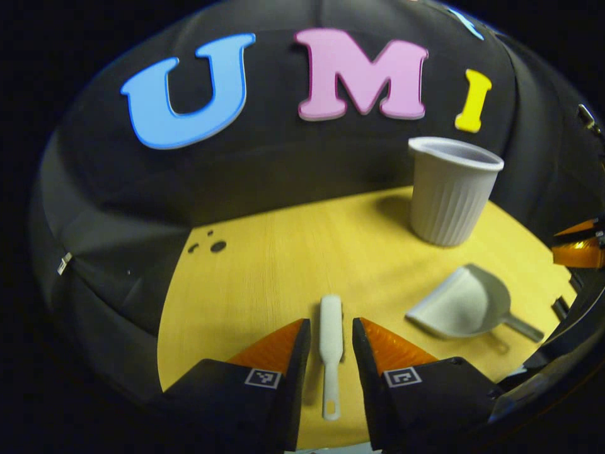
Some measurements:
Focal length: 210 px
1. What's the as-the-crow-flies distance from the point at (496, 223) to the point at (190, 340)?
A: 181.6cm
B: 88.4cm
B
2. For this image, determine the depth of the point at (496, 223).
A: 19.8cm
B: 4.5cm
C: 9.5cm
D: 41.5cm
D
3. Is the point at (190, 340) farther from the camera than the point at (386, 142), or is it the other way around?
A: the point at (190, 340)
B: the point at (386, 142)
B
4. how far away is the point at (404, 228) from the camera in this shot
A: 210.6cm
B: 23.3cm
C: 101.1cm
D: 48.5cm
D
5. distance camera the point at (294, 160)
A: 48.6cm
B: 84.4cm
A
